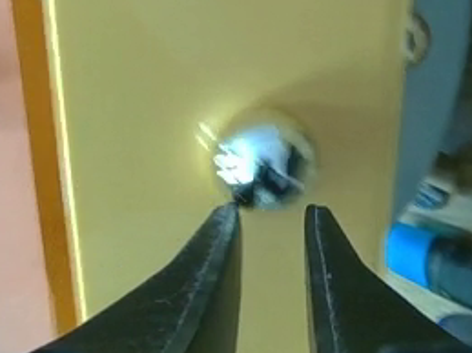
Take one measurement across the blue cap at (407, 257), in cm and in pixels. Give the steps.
Physical size ≈ 2.4 cm
Edge pixels: (404, 277), (413, 227)
Size in pixels = √((413 − 404)² + (277 − 227)²) = 51 px
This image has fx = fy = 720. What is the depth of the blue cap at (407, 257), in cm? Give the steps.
Depth = focal length × physical size / size in pixels = 720 × 2.4 / 51 = 33.9 cm
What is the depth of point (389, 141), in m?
0.183
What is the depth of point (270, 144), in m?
0.156
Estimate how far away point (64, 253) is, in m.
0.226
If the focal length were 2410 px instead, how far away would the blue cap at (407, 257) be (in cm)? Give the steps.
Depth = focal length × physical size / size in pixels = 2410 × 2.4 / 51 = 113.4 cm
